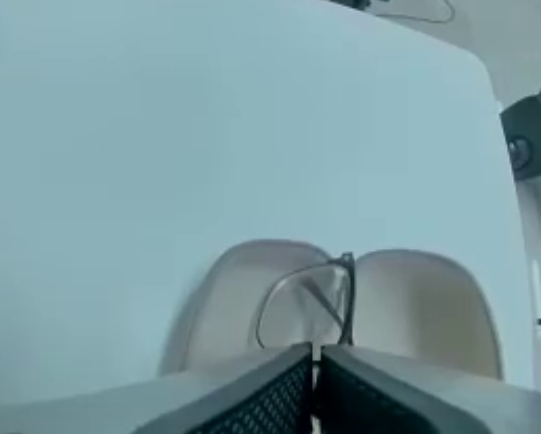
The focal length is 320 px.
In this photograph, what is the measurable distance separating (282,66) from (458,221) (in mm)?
188

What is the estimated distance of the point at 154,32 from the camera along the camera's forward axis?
237 mm

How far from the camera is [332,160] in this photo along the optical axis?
0.22 meters

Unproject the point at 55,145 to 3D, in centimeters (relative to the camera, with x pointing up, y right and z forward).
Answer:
(4.6, -14.7, 19.5)

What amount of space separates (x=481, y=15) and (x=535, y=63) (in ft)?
1.84

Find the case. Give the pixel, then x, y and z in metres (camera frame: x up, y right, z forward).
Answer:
(445,307), at (-0.049, 0.090, 0.148)

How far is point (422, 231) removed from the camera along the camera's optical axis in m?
0.21

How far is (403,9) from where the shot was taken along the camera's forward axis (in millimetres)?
1647

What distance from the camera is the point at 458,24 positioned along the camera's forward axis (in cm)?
168.1

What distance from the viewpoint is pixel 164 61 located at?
0.23 m

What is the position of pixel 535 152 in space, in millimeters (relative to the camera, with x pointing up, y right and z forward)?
(245, 1037, 967)

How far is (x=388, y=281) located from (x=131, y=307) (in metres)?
0.14

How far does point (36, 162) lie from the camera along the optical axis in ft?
0.62

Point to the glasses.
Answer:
(351, 298)

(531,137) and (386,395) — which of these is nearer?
(386,395)

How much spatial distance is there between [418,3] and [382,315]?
232.1 centimetres

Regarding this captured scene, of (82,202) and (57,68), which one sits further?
(57,68)

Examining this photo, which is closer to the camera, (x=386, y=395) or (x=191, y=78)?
(x=386, y=395)

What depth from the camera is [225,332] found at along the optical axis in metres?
0.17
